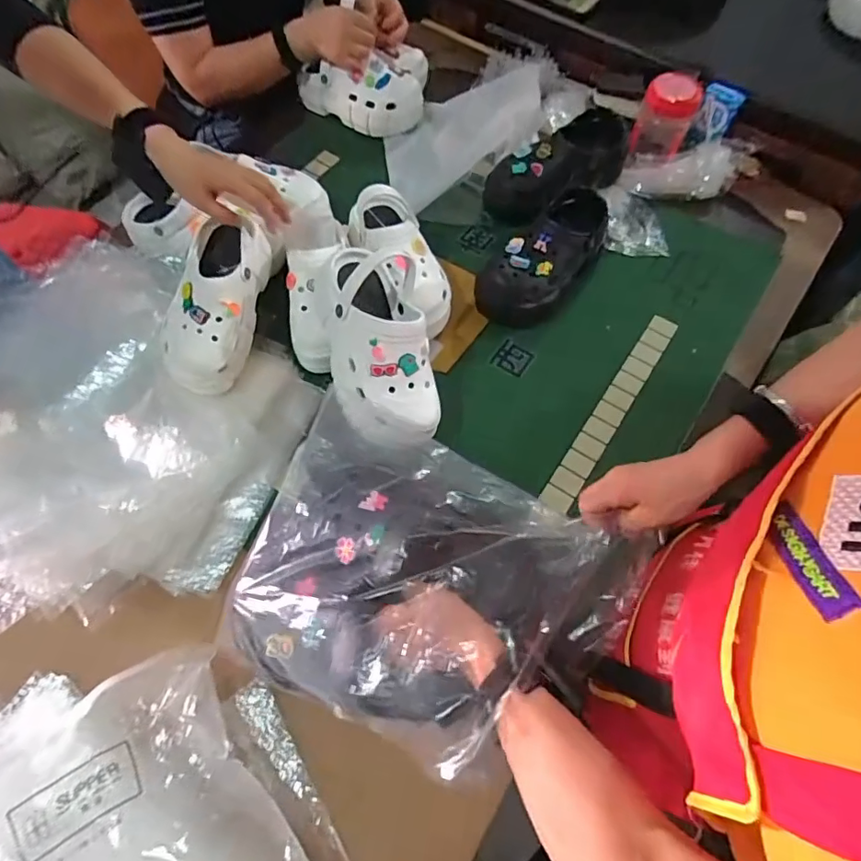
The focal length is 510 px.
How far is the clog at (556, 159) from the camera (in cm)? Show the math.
Endpoints: (485, 211), (629, 127)
True size: about 27.7 cm
Apparent size = sqrt((629 - 485)^2 + (211 - 127)^2) = 167 px
Depth = focal length * true size / apparent size = 510 * 27.7 / 167 = 84.6 cm
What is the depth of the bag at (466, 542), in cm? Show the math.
Endpoints: (263, 524), (588, 673)
True size: about 34.9 cm
Apparent size = sqrt((588 - 263)^2 + (673 - 524)^2) = 358 px
Depth = focal length * true size / apparent size = 510 * 34.9 / 358 = 49.7 cm
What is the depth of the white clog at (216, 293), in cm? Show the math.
Endpoints: (244, 215), (198, 394)
True size: about 24.7 cm
Apparent size = sqrt((244 - 198)^2 + (394 - 215)^2) = 185 px
Depth = focal length * true size / apparent size = 510 * 24.7 / 185 = 68.1 cm
